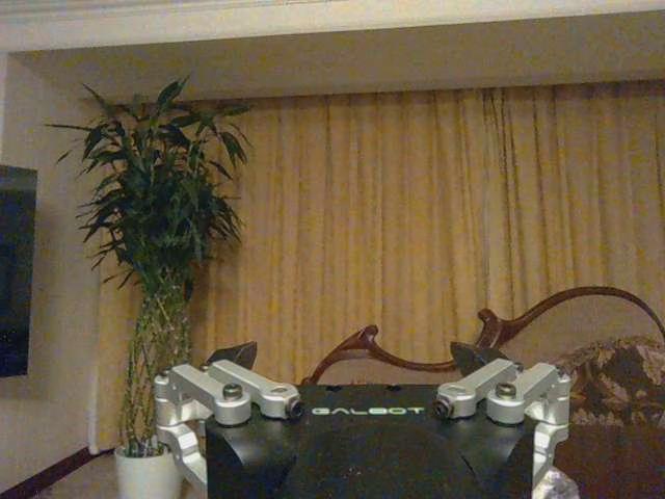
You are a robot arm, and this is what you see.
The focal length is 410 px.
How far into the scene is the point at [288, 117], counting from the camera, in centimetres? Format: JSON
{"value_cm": 269.3}

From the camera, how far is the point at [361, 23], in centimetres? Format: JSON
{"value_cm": 187.9}

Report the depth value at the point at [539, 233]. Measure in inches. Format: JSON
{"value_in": 97.8}

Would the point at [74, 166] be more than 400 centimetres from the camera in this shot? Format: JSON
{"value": false}

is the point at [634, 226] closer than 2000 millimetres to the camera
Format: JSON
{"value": false}

